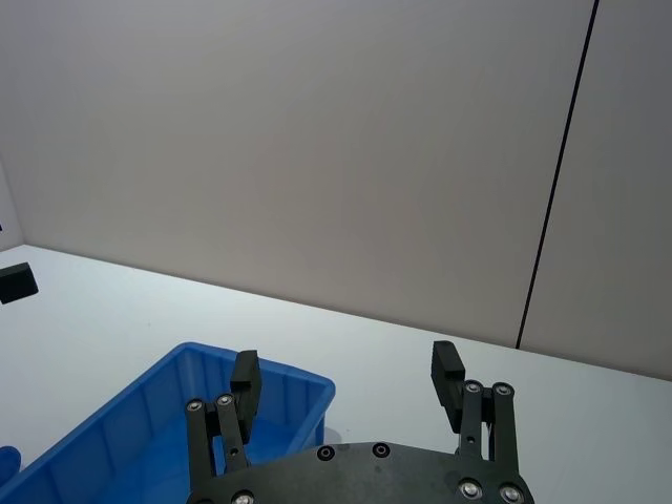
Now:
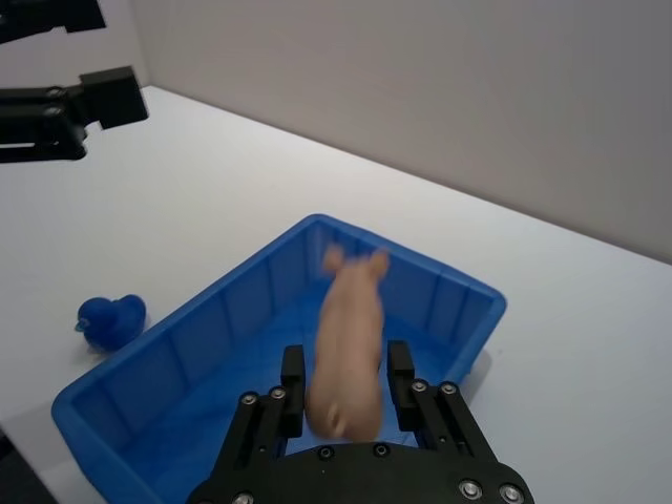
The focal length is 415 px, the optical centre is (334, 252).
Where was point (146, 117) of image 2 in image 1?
[37, 291]
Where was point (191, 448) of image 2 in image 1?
out of view
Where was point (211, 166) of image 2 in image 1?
[89, 314]
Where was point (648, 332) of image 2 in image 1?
hidden
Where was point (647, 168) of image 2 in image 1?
[433, 273]
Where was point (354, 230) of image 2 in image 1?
[217, 351]
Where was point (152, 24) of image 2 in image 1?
[27, 192]
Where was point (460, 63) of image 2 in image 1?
[294, 212]
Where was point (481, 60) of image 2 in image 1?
[308, 209]
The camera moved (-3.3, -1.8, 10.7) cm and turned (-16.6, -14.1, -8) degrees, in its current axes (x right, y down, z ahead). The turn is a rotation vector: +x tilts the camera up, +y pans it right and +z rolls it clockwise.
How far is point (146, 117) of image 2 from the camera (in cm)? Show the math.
Same point in image 1: (37, 291)
Lens distortion: small
With the camera's turn undone = (37, 291) rotated by (16.6, 14.1, 8) degrees = (171, 141)
Parallax in x = 171 - 146 = 25 px
Pixels from centre = 171 - 334 = -163 px
Depth = (focal length · move right - pixels from centre · move ahead) / parallax = (415 · (-3.3) - (-163) · 10.7) / 25 = (-1369.5 - (-1744.1)) / 25 = 374.6 / 25 = 15.0 cm
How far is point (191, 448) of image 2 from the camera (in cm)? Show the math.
Same point in image 1: out of view, so can't triangulate
Depth ≈ 27.1 cm
